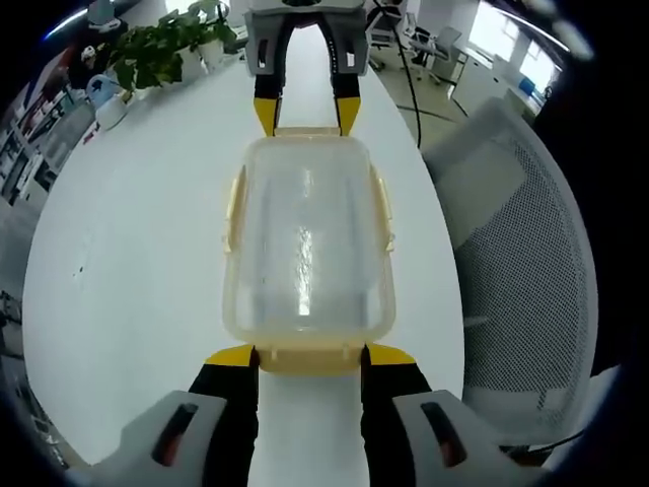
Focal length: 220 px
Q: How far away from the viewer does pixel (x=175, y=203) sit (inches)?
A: About 9.9 in.
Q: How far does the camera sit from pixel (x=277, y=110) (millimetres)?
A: Roughly 160 mm.
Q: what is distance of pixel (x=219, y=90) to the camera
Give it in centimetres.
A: Estimated at 38.5 cm.
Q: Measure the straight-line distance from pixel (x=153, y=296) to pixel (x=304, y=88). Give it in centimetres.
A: I get 47.3 cm.
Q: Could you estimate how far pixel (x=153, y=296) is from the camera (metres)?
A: Depth: 0.201 m.
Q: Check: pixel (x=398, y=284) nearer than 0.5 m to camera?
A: Yes.
